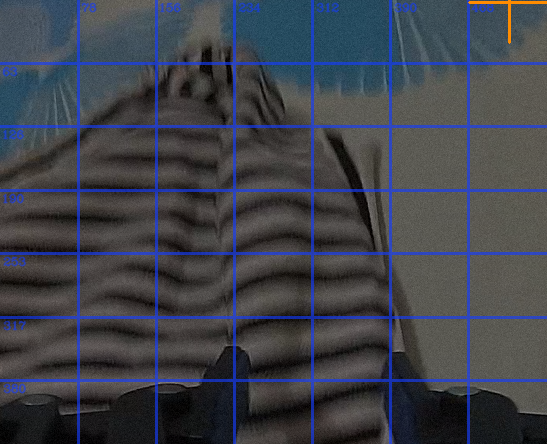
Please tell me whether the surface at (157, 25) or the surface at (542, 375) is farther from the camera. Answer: That would be the surface at (157, 25).
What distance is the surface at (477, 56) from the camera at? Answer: It's 34.2 centimetres away.
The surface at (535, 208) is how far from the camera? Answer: It's about 27.2 centimetres away.
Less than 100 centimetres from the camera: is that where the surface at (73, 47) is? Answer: yes
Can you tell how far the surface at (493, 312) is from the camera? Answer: Close to 25.0 centimetres.
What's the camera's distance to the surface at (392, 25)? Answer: Roughly 38.2 centimetres.
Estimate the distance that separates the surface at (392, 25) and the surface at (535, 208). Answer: Best guess: 17.5 centimetres.
